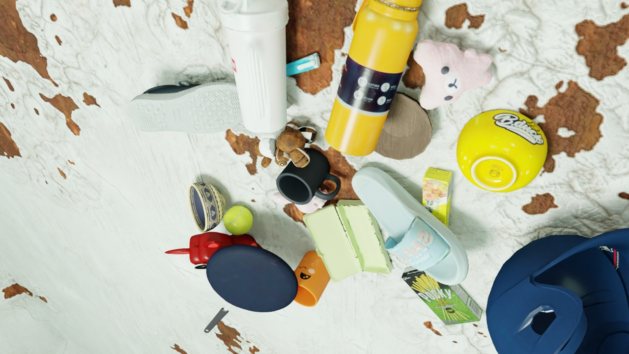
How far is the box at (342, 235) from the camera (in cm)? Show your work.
Edges: (341, 199), (371, 272)
Actual size parallel to the image plane ≈ 15.7 cm
Size in pixels = √((371 − 341)² + (272 − 199)²) = 79 px
Focal length ≈ 450 px
Distance = focal length × actual size / size in pixels = 450 × 15.7 / 79 = 89.4 cm
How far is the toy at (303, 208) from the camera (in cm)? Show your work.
Edges: (275, 202), (327, 201)
Actual size parallel to the image plane ≈ 9.8 cm
Size in pixels = √((327 − 275)² + (202 − 201)²) = 52 px
Distance = focal length × actual size / size in pixels = 450 × 9.8 / 52 = 84.8 cm
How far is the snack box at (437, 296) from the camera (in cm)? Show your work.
Edges: (412, 267), (464, 322)
Actual size parallel to the image plane ≈ 14.9 cm
Size in pixels = √((464 − 412)² + (322 − 267)²) = 76 px
Distance = focal length × actual size / size in pixels = 450 × 14.9 / 76 = 88.2 cm
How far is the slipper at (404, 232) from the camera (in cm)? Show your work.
Edges: (352, 179), (463, 280)
Actual size parallel to the image plane ≈ 25.1 cm
Size in pixels = √((463 − 352)² + (280 − 179)²) = 150 px
Distance = focal length × actual size / size in pixels = 450 × 25.1 / 150 = 75.3 cm
